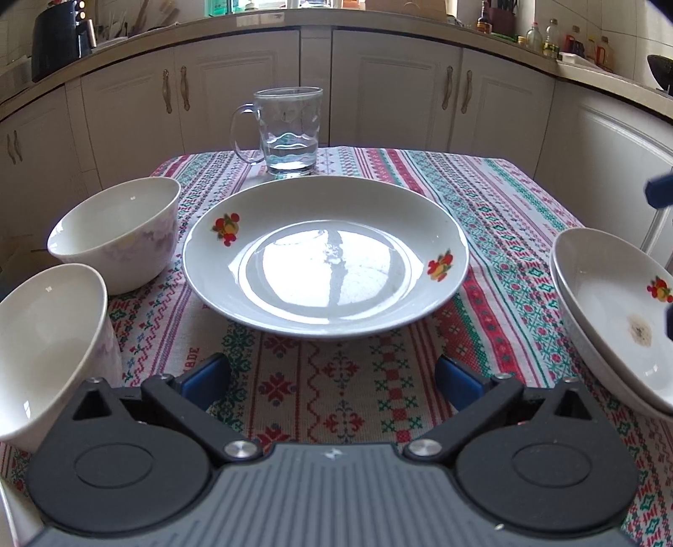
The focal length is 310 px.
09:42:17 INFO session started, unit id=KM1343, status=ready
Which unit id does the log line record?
KM1343
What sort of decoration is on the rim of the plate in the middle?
Small red and yellow flowers
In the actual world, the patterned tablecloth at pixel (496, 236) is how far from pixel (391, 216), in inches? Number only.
4.1
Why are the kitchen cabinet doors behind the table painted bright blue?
They aren't blue; the cabinet doors are a pale, whitish colour.
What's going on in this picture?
A robot gripper faces a kitchen table set with white plates, bowls and a clear mug, with cabinets and a countertop behind.
